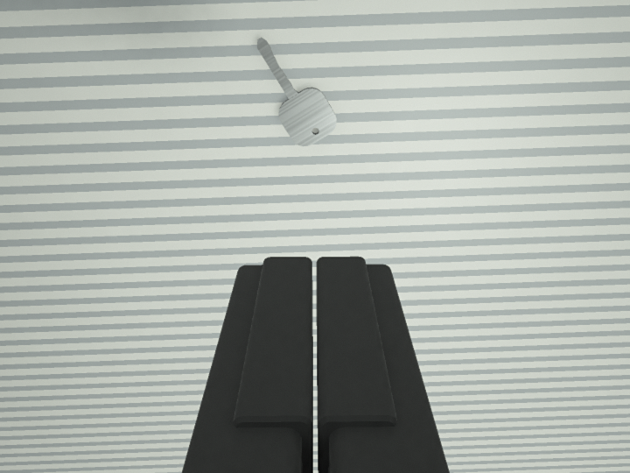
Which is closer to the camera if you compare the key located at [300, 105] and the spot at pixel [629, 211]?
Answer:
That's the key located at [300, 105].
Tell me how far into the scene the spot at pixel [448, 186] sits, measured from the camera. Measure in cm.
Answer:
Approximately 26.5 centimetres.
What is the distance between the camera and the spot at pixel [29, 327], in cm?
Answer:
I'd say 31.5 centimetres.
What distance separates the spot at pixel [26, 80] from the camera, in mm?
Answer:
230 millimetres or so.
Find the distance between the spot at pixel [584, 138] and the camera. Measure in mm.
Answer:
252 millimetres or so.
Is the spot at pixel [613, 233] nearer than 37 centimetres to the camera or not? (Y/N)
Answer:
Y.
